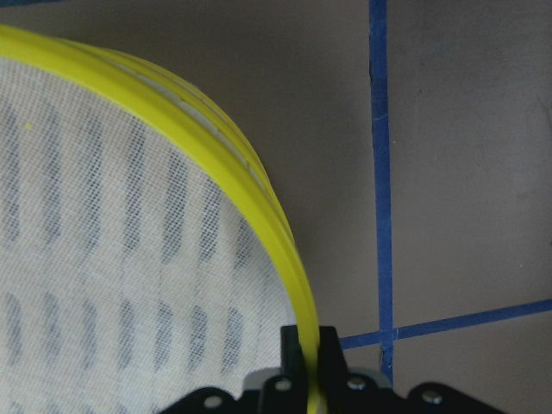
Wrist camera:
1. Give me the range from the camera to the spot at 248,285.
Around 0.180 meters.
2. distance the spot at 424,178 and the spot at 174,239
I'd say 0.159 meters.
3. Of the spot at 96,244 and the spot at 424,178, is the latter farther from the camera?
Yep
4. Next: the spot at 410,68 or the spot at 140,223, which is closer to the camera?
The spot at 140,223.
5. Judging from the image, how far is the spot at 410,68 from the spot at 96,244?
My estimate is 0.190 meters.
6. Depth reading at the spot at 174,239?
Roughly 0.182 meters.
7. Distance of the spot at 508,242 from camera < 0.6 meters?
Yep
